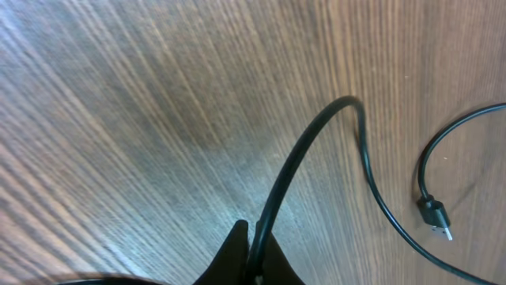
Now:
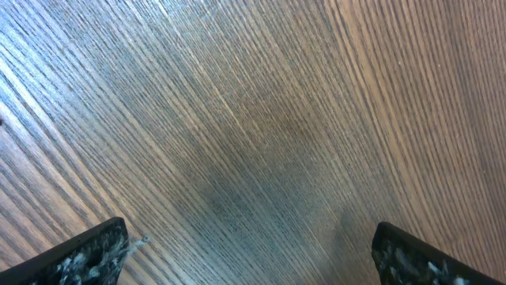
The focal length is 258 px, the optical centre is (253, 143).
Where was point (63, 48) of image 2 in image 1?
out of view
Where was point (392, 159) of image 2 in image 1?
[348, 160]
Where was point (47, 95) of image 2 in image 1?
out of view
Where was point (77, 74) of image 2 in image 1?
out of view
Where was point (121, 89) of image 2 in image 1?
[58, 60]
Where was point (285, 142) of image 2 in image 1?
[250, 137]
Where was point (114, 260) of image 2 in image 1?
on the gripper
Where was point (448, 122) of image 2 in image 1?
[401, 130]
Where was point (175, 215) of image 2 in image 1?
[123, 206]
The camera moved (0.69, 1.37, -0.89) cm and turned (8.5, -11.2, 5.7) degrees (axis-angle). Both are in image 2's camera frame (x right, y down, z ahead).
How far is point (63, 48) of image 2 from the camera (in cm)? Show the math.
Match in image 1: out of view, so can't triangulate
Depth ≈ 9.7 cm
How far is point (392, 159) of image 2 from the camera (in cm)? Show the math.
Match in image 1: (348, 160)
Lens distortion: small
Without the rotation = (348, 160) rotated by (-8.5, 11.2, -5.7) degrees = (417, 189)
Disparity in y = 189 - 159 = 30 px
Pixels from centre = 189 - 143 = 46 px
Depth = (focal length × move down - pixels from centre × move ahead) / disparity = (258 × 1.37 - 46 × (-0.89)) / 30 = (353.46 - (-40.94)) / 30 = 394.4 / 30 = 13.1 cm
